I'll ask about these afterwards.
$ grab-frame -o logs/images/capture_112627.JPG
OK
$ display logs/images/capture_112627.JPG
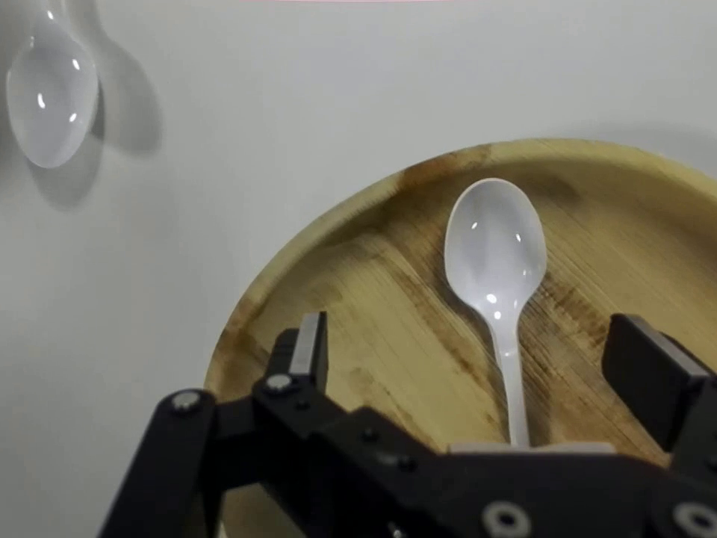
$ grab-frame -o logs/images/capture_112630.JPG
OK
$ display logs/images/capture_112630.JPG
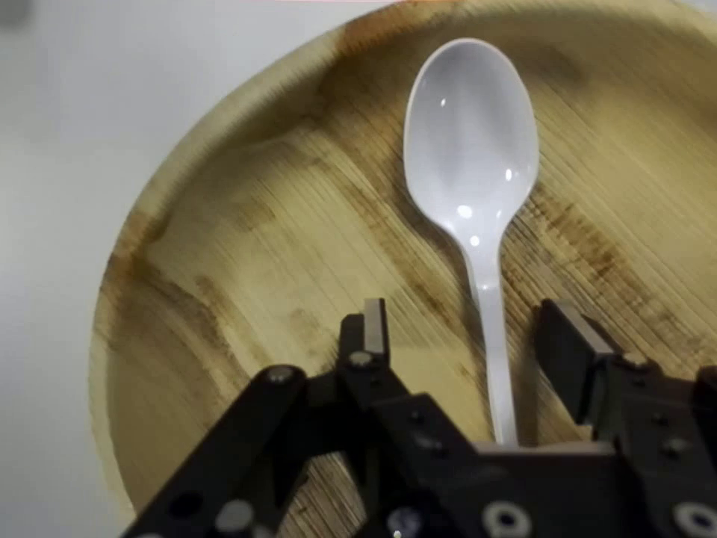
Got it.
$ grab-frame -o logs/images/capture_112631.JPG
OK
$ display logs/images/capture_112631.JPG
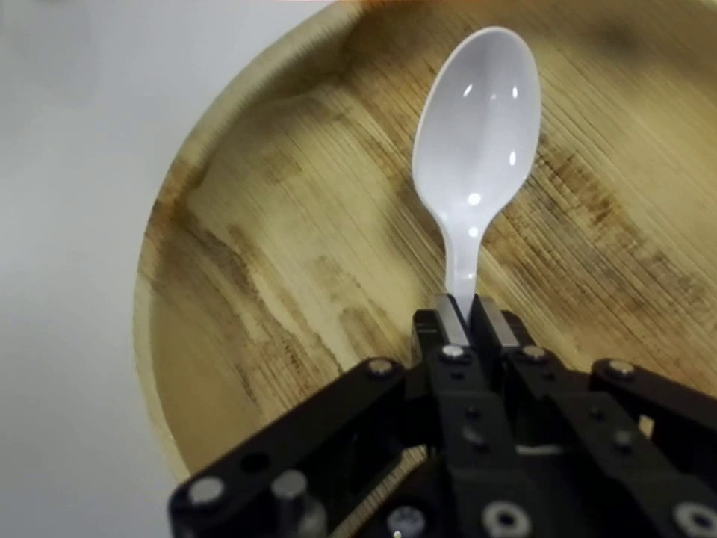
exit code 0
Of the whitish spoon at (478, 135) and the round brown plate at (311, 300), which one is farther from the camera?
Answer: Comparing the round brown plate at (311, 300) with the whitish spoon at (478, 135), the object at greater depth is the round brown plate.
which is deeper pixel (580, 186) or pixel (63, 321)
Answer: Of pixel (580, 186) and pixel (63, 321), the one farther from the camera is pixel (63, 321).
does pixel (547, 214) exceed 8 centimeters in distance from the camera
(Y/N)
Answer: Y
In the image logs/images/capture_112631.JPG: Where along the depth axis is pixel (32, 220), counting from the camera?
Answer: The distance from the camera to pixel (32, 220) is 20 centimeters.
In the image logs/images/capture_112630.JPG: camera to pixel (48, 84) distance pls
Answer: Along the camera's viewing axis, pixel (48, 84) is 17 centimeters out.
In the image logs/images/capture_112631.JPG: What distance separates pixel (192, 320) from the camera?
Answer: Relative to the camera, pixel (192, 320) sits at a depth of 19 centimeters.
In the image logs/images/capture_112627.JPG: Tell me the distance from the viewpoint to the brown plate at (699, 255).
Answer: The range from the camera to the brown plate at (699, 255) is 19 centimeters.
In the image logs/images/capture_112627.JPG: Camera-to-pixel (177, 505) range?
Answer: Along the camera's viewing axis, pixel (177, 505) is 8 centimeters out.
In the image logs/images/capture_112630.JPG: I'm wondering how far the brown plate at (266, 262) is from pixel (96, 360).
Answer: The brown plate at (266, 262) lies at a distance from pixel (96, 360) of about 6 centimeters.
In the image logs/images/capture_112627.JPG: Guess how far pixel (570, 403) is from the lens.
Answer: As far as I can tell, pixel (570, 403) is 21 centimeters from the camera.
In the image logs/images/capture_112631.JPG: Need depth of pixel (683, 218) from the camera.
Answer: As far as I can tell, pixel (683, 218) is 17 centimeters from the camera.
